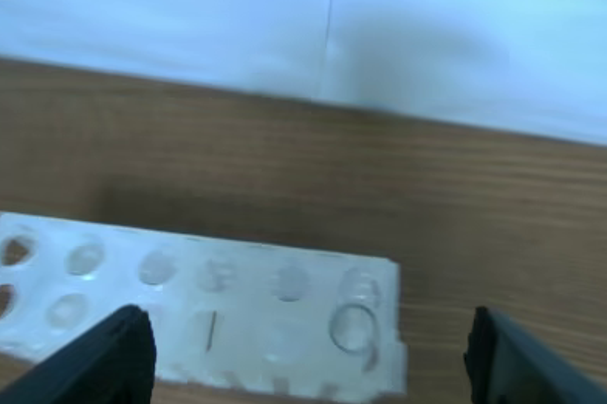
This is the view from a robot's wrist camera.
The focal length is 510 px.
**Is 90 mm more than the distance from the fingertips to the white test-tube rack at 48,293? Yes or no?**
No.

